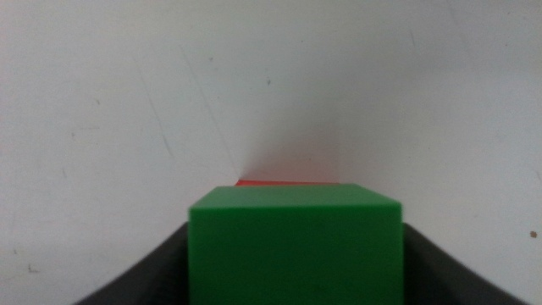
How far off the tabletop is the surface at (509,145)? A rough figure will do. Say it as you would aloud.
Zero inches

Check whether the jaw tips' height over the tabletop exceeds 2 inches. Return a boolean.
True

